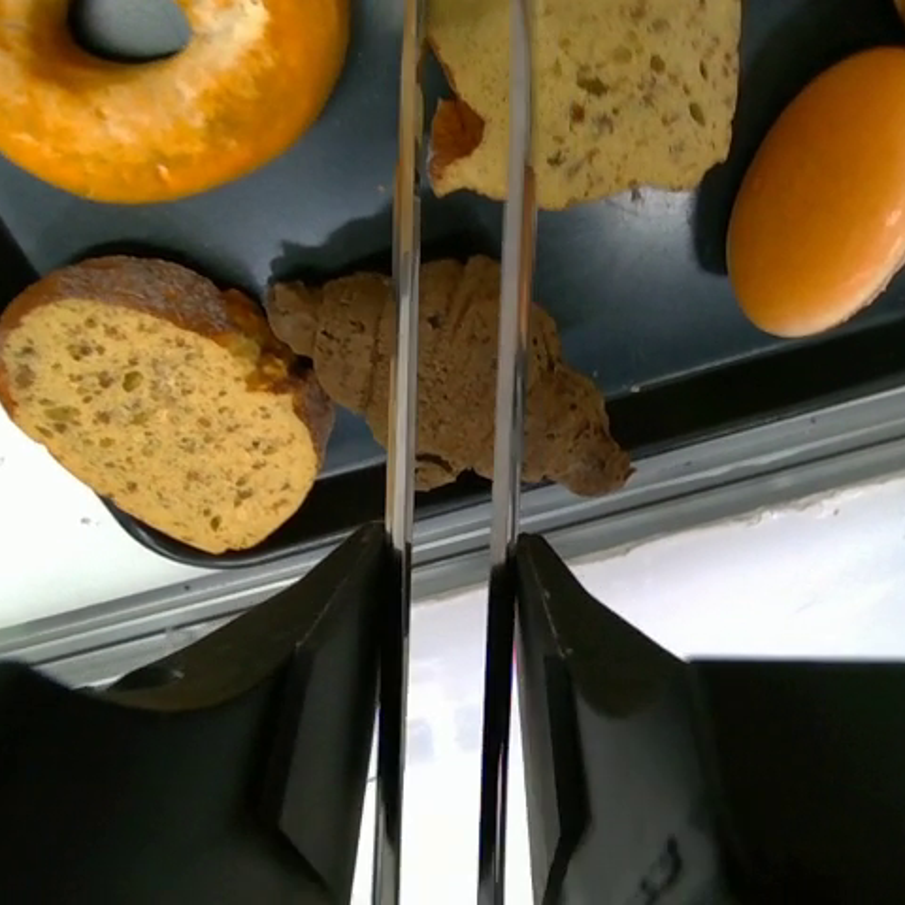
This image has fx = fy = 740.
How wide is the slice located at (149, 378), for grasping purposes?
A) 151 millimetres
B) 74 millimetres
B

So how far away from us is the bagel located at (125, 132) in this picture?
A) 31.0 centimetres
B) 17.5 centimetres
B

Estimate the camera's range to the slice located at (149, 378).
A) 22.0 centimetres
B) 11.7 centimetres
A

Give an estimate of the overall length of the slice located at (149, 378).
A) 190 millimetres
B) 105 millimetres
B

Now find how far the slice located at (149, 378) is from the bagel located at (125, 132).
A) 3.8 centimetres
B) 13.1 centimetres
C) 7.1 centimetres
C

